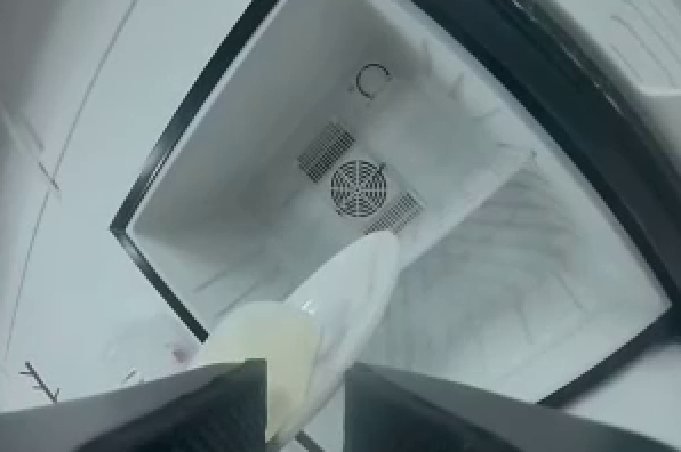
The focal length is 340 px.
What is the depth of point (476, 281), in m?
0.449
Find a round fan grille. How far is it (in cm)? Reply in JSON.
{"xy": [359, 188], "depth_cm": 47.4}
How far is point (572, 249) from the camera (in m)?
0.358
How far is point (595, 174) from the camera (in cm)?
20.1
